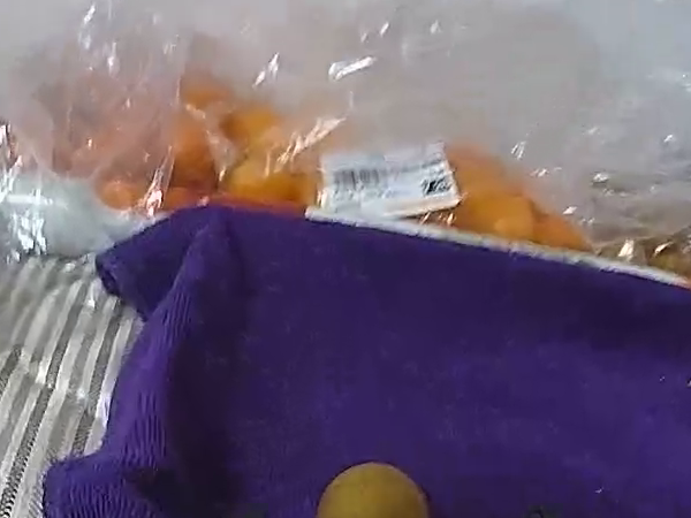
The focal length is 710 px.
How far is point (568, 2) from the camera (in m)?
0.327
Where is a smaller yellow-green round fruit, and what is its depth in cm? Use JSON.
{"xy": [371, 516], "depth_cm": 16.6}
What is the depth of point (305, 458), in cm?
20.2
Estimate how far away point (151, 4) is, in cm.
28.1
